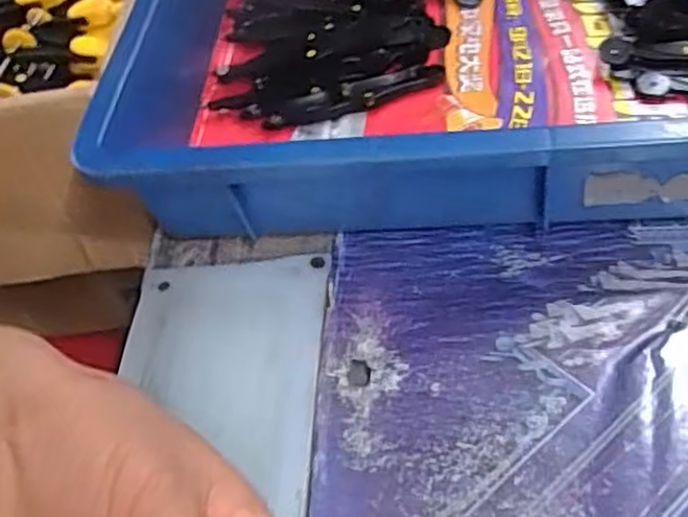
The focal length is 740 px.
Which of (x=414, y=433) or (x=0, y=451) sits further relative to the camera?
(x=414, y=433)

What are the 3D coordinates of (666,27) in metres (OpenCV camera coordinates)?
(0.187, -0.134, 0.398)

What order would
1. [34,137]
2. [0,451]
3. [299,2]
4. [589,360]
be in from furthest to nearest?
[299,2] > [34,137] > [589,360] > [0,451]

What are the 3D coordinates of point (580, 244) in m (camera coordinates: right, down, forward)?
(0.121, -0.007, 0.364)

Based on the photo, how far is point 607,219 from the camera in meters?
0.361

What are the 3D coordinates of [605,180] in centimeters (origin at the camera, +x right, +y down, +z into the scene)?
(12.3, -3.7, 33.3)

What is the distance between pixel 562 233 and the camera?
366mm

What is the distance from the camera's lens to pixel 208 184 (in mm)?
343

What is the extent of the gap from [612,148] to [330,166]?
12.3 cm

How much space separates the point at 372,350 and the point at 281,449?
60 millimetres

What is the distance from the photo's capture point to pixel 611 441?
1.010ft

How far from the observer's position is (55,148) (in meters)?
0.412

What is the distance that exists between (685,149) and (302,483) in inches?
8.49

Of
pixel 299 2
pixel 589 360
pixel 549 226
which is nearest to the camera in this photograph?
pixel 589 360

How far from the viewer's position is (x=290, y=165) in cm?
32.7

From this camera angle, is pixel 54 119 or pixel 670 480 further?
pixel 54 119

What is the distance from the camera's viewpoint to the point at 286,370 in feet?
1.143

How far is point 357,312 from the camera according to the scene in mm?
366

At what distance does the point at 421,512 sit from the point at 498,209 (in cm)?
14.6

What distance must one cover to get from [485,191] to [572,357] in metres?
0.087

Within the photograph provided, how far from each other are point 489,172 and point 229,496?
173 millimetres

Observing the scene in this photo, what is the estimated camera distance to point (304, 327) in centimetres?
36.2

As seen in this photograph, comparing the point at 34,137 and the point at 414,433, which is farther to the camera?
the point at 34,137
